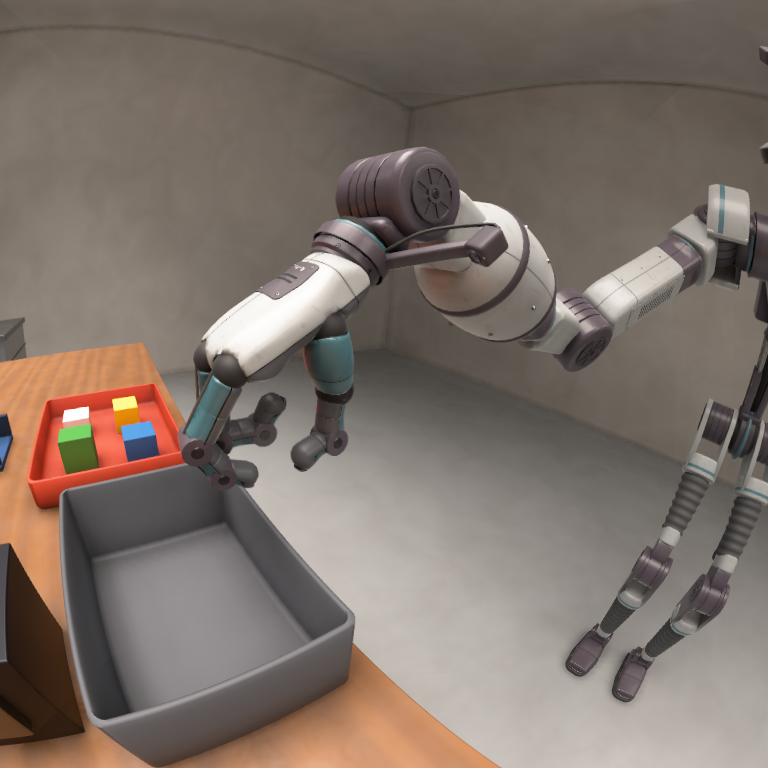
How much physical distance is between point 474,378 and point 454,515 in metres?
2.341

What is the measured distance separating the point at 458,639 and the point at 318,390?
3.823ft

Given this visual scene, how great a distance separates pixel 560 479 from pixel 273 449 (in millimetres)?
1755

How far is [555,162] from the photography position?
108.09 inches

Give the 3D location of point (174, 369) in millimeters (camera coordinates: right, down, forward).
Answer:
(-1939, -134, 3073)

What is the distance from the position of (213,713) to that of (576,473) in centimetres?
246.7

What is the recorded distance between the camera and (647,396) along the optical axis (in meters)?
2.528

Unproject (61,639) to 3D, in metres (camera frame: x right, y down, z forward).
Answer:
(-0.276, 0.219, 0.177)

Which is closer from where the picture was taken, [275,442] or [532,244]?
[532,244]

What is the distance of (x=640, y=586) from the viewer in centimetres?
76.4

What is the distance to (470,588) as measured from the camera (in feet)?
4.113

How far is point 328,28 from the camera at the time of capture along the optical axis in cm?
209.3

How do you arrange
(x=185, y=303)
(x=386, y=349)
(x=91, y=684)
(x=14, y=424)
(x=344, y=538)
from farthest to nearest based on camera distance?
(x=386, y=349) → (x=185, y=303) → (x=344, y=538) → (x=14, y=424) → (x=91, y=684)

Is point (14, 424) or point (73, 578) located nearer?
point (73, 578)

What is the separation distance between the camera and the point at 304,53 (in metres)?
2.523

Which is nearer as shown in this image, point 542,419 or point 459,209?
point 459,209

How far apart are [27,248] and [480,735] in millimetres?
3846

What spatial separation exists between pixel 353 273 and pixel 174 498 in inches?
11.46

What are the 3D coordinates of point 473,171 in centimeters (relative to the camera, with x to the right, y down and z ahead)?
(94.3, -223.8, 340.8)

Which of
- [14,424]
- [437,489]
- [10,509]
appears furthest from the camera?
[437,489]

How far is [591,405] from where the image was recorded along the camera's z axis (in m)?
2.925

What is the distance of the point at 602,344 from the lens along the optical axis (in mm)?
556

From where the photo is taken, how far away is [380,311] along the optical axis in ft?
15.021
